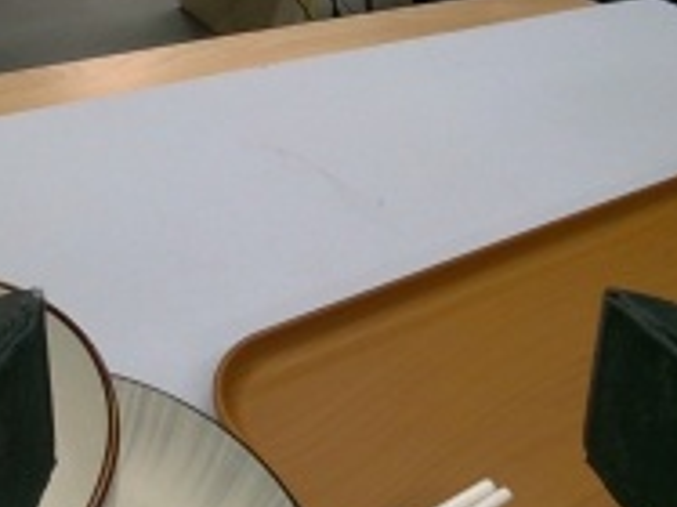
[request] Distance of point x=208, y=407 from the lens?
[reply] 26.7 centimeters
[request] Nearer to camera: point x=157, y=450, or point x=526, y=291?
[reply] Point x=157, y=450
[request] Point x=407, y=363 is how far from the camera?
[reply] 29.8 centimeters
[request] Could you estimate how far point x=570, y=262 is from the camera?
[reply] 36.9 centimeters
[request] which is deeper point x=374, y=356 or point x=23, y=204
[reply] Point x=23, y=204
